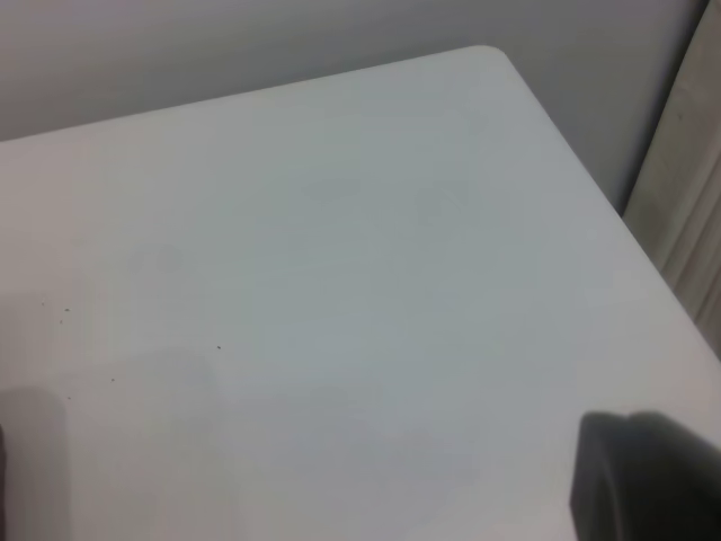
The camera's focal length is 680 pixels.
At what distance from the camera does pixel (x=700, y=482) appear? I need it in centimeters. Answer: The depth is 9.8 cm.
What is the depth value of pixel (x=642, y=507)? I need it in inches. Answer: Pixel (x=642, y=507) sits about 3.6 in away.
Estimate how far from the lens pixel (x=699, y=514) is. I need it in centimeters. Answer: I'd estimate 8.9 cm.
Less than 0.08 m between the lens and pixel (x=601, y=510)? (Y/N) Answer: N
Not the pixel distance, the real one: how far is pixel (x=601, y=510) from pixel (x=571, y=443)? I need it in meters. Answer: ~0.306 m
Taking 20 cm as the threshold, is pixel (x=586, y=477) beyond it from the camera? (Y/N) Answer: N
